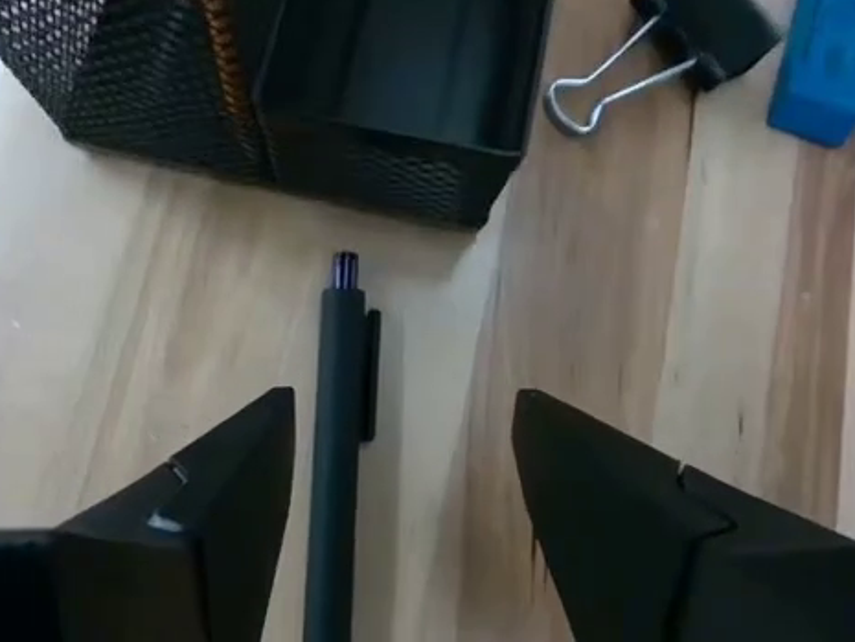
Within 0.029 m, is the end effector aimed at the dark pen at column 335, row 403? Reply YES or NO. YES.
